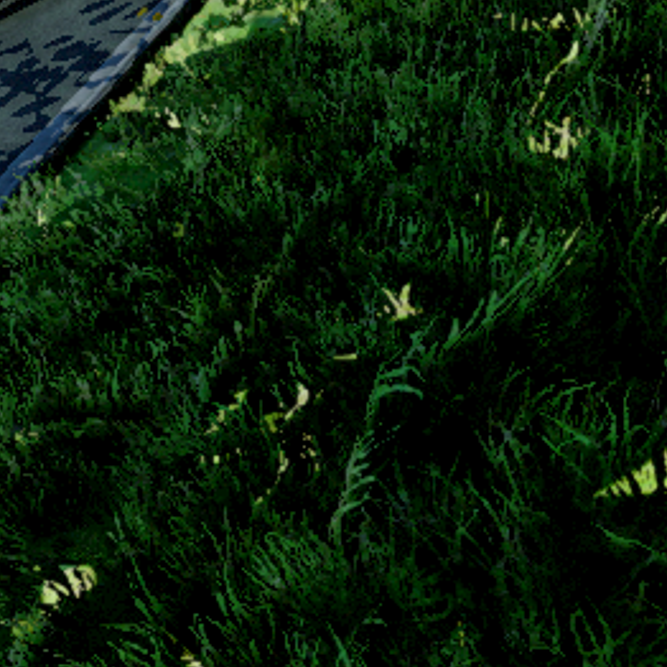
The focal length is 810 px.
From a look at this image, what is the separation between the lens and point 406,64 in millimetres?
4179

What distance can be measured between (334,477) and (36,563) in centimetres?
112

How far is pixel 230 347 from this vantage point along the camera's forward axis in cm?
320

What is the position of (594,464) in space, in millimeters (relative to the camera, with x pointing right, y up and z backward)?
(782, -413, -2676)

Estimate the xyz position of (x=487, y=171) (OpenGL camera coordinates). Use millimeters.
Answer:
(593, 650, -3487)

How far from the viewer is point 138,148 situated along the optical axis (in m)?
4.24

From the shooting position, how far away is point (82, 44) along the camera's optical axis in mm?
5344

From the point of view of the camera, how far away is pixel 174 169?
4.27 m

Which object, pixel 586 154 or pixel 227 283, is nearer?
pixel 586 154

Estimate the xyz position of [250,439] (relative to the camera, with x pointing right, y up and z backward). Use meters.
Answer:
(-0.31, -0.38, -2.89)

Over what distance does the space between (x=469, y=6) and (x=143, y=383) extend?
272cm

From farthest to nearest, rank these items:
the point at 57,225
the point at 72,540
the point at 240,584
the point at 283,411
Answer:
the point at 57,225
the point at 283,411
the point at 72,540
the point at 240,584

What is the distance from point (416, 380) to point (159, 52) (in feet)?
10.4

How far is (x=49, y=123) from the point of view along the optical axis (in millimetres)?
4804

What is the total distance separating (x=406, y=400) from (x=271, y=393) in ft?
1.64

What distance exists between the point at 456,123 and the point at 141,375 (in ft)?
6.00

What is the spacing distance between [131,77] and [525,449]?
11.7ft

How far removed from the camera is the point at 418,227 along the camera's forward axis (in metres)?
3.52

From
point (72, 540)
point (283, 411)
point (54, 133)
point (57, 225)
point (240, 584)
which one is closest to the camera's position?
point (240, 584)

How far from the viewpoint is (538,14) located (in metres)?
4.37

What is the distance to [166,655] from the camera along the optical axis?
243 cm

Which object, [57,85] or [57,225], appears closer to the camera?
[57,225]
